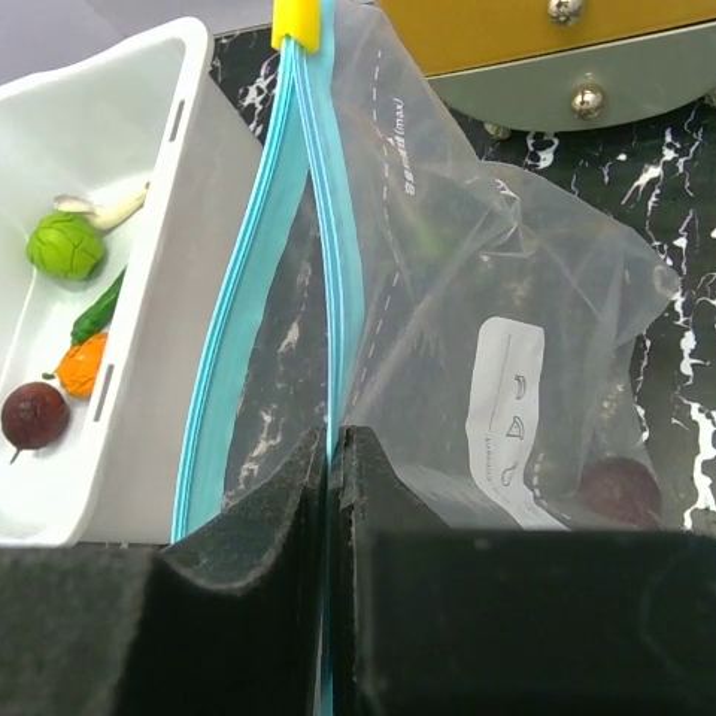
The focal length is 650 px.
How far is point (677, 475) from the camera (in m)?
0.37
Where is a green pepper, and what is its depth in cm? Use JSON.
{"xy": [93, 319], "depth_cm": 63.5}
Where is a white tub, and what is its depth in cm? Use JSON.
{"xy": [111, 120], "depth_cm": 62.2}
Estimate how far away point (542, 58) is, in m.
0.40
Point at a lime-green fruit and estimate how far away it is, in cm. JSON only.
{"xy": [63, 246], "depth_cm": 64.0}
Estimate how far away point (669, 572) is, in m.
0.03
